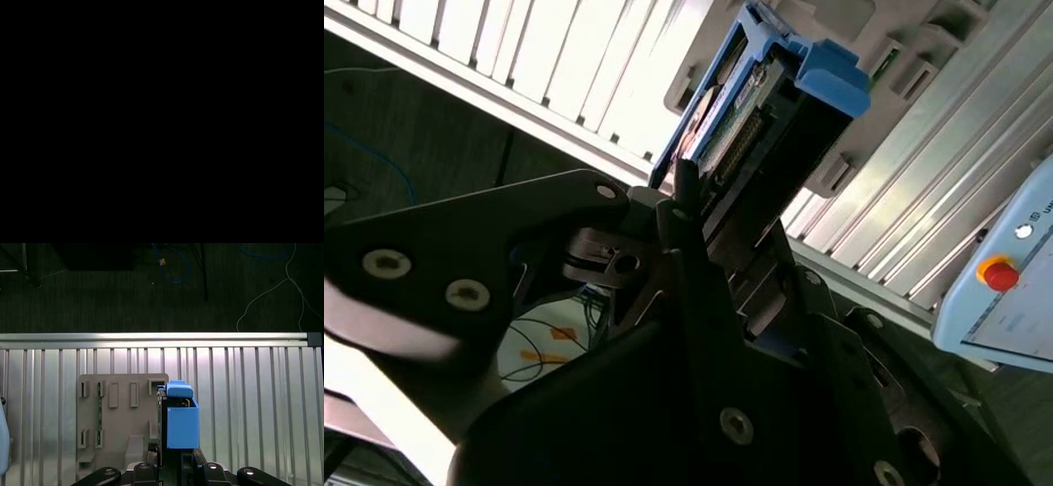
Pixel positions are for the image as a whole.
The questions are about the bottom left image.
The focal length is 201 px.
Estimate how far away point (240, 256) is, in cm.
137.2
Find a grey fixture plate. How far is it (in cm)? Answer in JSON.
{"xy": [116, 420], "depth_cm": 45.4}
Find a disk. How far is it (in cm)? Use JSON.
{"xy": [180, 418], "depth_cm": 11.9}
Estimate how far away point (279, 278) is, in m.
1.39
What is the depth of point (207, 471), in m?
0.10
